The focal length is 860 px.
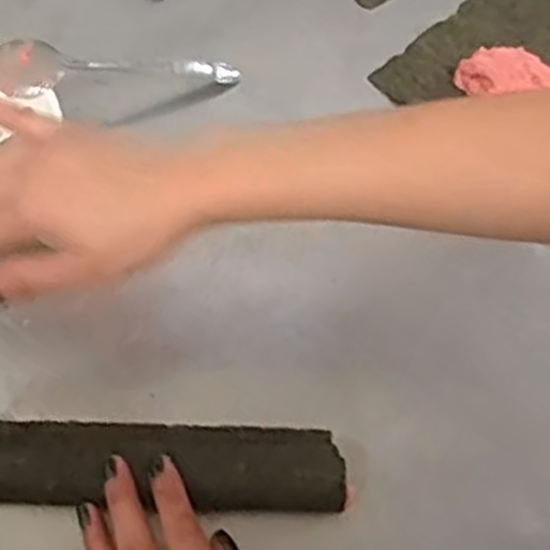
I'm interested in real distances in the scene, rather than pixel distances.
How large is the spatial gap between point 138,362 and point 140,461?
0.069 meters

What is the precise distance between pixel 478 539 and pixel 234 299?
0.176m

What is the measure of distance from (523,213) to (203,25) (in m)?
0.291

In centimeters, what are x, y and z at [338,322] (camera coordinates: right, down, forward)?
(3.5, 2.6, 50.7)

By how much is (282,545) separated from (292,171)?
19.9 centimetres

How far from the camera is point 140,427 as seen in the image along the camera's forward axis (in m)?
0.465

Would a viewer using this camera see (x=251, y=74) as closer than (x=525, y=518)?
No

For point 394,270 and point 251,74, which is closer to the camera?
point 394,270

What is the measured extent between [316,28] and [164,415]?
0.279m

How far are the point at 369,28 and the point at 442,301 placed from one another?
0.644ft

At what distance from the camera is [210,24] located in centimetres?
57.5

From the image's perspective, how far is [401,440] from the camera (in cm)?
49.3

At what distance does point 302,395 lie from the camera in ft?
1.624

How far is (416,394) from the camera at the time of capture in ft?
1.645

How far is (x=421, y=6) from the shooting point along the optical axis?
0.587 m

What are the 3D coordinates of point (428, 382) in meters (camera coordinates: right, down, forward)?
(0.083, 0.058, 0.504)

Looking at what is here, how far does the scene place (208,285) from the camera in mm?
507

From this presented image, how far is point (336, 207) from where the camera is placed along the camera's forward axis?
0.384 metres

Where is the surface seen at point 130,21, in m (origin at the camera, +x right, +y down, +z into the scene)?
(-0.099, -0.175, 0.571)

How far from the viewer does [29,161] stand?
388 mm
